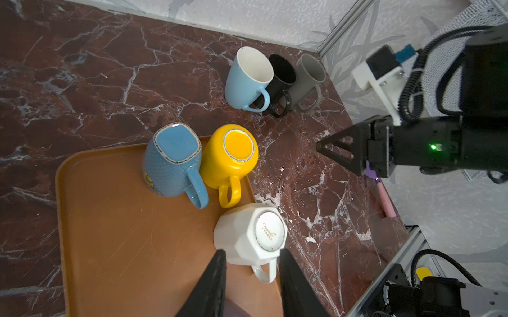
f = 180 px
Side offset from my fingertips to the light blue mug located at (172, 160) in meters? Digits only. Count left as positive.
0.093

How far away along the pointing direction is the yellow mug located at (230, 152) from the gripper fingertips in meters? Digits only.
0.171

Give me the side offset to the yellow mug located at (230, 152), measured from the fingertips. Measure in meters. Digits only. Use signs: + is left.
0.030

Is the separation between the brown tray located at (138, 249) and the tool tip below 0.43 m? Write 1 for yes and 0 for no.
1

How far ahead of the fingertips is the light blue mug located at (172, 160), measured along the gripper's pointing direction in meters? Digits only.
0.126

